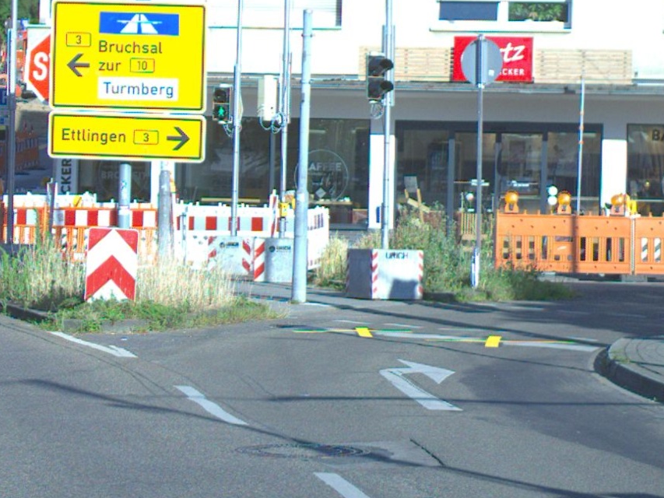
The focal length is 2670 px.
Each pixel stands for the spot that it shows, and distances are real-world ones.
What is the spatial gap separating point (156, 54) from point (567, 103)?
2063 centimetres

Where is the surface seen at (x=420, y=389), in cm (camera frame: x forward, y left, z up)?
(2008, -67, -105)

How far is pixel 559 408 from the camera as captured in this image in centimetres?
1881

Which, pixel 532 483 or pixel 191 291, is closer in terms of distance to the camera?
pixel 532 483

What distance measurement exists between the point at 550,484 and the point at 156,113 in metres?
15.8

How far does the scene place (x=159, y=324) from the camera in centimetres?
2648

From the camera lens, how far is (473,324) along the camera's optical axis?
93.8ft

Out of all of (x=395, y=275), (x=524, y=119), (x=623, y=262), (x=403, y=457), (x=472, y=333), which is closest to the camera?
(x=403, y=457)

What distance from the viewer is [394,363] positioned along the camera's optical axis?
22.5 metres

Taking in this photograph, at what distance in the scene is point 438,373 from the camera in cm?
2133

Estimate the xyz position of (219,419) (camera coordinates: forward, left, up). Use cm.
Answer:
(1721, 73, -109)

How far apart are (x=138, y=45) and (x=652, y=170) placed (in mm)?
21071

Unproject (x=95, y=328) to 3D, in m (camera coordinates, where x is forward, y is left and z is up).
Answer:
(26.04, 2.32, -0.78)

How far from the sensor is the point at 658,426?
57.2ft

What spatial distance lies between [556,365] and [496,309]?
29.4 feet

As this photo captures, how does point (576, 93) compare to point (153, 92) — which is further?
point (576, 93)

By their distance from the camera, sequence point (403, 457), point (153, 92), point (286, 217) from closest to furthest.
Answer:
point (403, 457) < point (153, 92) < point (286, 217)

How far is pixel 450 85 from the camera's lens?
47.5 metres

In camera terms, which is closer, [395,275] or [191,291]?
[191,291]

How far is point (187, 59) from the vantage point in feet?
95.4

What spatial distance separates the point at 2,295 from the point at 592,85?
60.7 feet

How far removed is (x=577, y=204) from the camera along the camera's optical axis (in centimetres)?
4904

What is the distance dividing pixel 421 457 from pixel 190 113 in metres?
14.4
